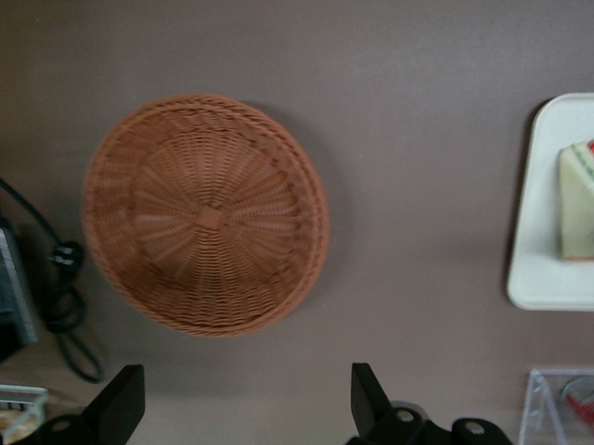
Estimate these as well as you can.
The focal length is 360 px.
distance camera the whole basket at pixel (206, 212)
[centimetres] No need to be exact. 46 cm
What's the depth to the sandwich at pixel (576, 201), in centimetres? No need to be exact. 44 cm
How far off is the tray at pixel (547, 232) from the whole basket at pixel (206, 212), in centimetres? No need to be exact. 43 cm
